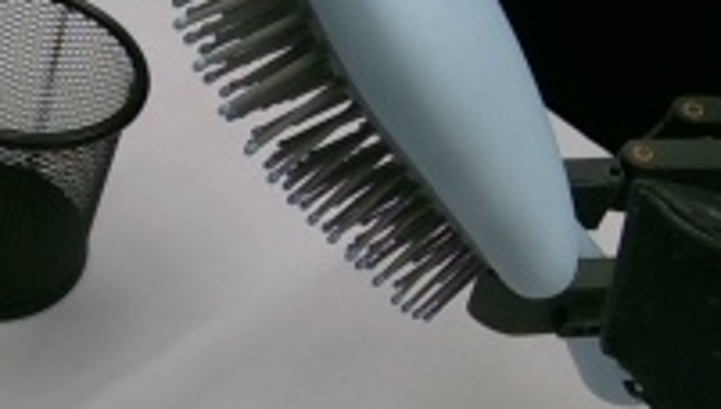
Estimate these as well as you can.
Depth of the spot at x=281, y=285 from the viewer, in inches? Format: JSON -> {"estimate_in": 14.2}
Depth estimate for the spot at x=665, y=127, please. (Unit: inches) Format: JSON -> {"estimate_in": 9.3}
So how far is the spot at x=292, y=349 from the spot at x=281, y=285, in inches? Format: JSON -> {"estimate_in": 1.4}
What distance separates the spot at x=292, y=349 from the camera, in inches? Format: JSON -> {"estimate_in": 13.3}
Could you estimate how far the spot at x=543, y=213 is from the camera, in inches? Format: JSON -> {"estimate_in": 5.8}
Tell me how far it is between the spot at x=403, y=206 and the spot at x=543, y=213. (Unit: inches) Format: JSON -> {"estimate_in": 1.0}
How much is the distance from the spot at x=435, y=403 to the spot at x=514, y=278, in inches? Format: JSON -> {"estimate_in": 8.4}
